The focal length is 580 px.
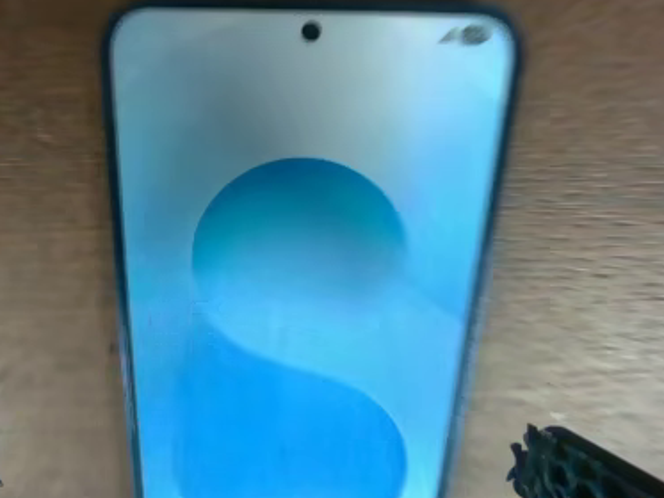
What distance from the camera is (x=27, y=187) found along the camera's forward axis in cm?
12.0

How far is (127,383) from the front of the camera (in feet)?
0.440

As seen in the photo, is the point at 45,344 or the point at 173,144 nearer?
the point at 173,144

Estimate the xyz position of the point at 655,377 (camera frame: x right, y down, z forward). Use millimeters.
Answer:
(79, 32, 150)

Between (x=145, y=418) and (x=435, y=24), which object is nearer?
(x=435, y=24)

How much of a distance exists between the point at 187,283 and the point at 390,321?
0.146 feet

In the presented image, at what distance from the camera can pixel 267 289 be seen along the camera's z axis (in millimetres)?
122

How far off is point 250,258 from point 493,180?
5.4 cm

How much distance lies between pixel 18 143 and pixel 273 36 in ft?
0.195

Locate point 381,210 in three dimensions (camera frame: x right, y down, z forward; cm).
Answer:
(1.0, -0.8, 11.7)

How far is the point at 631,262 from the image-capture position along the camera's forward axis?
139 mm

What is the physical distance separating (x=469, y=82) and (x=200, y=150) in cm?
5.2

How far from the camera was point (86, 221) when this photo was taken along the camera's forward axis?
0.406 feet

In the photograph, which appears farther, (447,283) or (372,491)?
(372,491)

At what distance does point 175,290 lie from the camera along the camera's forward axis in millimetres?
122

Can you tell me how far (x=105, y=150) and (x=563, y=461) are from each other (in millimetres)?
100

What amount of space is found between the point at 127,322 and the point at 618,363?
118 mm

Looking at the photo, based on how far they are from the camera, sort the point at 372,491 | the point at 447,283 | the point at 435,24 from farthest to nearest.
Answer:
the point at 372,491 > the point at 447,283 > the point at 435,24

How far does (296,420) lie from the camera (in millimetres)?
136

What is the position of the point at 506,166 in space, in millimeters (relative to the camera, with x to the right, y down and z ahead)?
(36, -17, 127)

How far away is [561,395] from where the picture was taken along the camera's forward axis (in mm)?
150

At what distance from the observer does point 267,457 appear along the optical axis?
0.458ft

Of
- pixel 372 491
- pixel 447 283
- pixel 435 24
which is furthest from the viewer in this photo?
pixel 372 491
